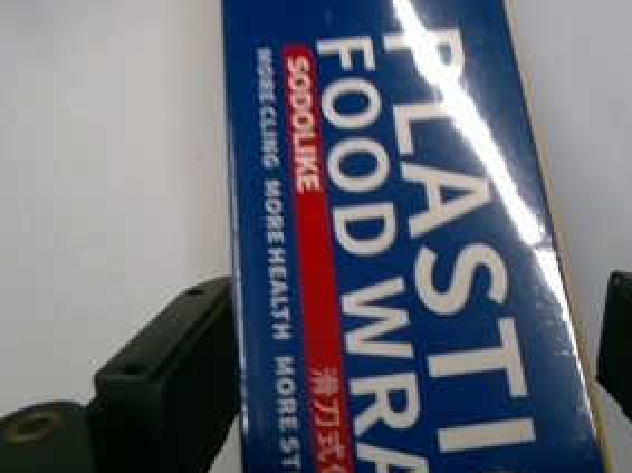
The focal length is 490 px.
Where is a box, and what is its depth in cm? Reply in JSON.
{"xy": [418, 420], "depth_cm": 7.1}
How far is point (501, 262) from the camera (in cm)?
7.7
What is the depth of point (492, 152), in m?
0.08
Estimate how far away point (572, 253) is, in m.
0.13
